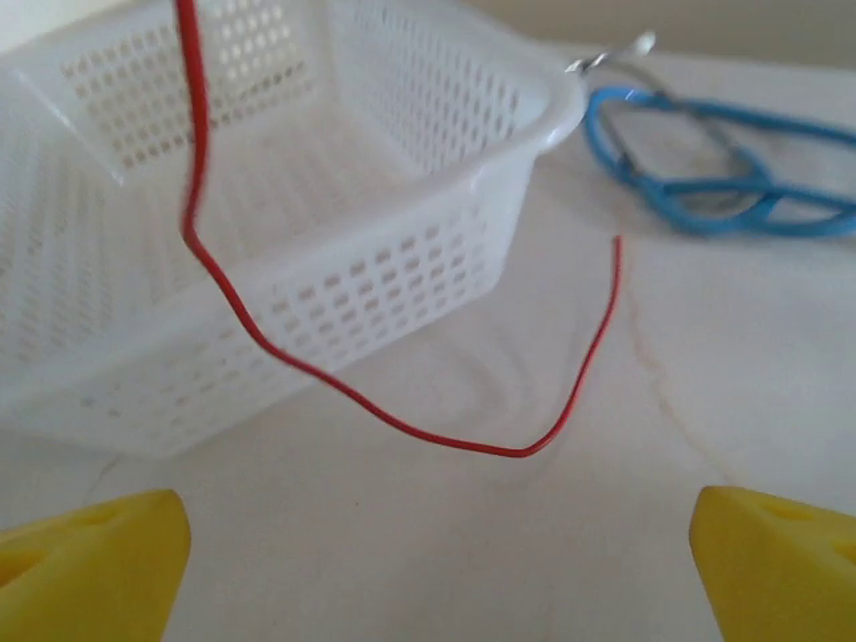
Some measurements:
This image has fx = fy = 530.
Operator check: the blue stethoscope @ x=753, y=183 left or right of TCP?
Right.
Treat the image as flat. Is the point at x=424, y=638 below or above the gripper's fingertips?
Below.
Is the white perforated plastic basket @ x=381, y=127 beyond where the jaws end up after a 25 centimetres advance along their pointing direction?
Yes.
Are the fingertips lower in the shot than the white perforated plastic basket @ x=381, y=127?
Yes.
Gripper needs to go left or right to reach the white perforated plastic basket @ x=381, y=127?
Left.
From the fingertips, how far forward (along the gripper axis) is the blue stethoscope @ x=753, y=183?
About 20.3 centimetres.
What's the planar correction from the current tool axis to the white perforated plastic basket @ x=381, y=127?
3.7 centimetres left; 3.4 centimetres up.
